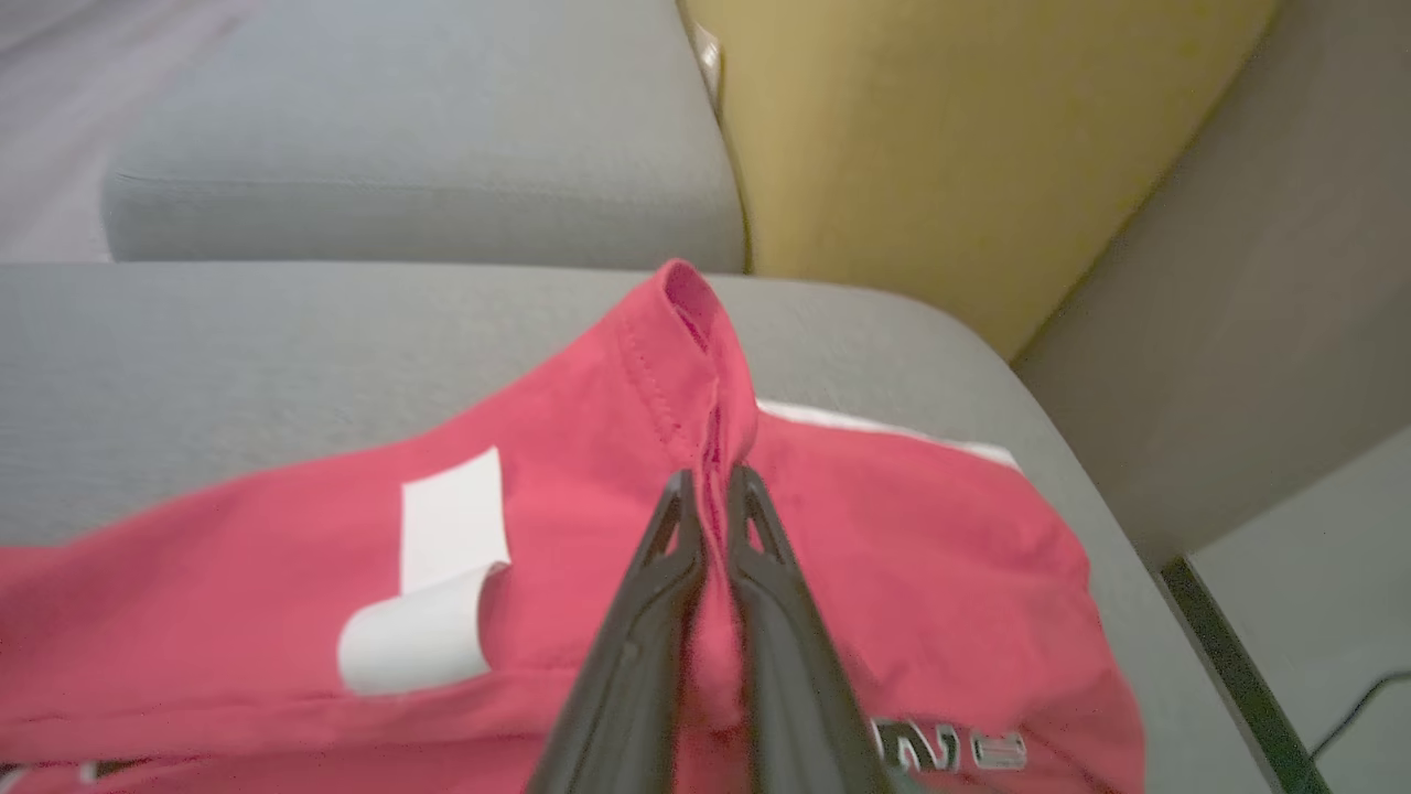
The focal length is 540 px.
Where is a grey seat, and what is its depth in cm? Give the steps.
Position in the image: (423, 130)
Opposite edges: (138, 125), (720, 136)
Apparent size = sqrt((720 - 138)**2 + (136 - 125)**2) = 582 px
Real size ~ 52.9 cm
Depth = focal length * real size / apparent size = 540 * 52.9 / 582 = 49.1 cm
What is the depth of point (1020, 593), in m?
0.199
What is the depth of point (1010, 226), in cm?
43.1
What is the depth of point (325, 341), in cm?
27.7
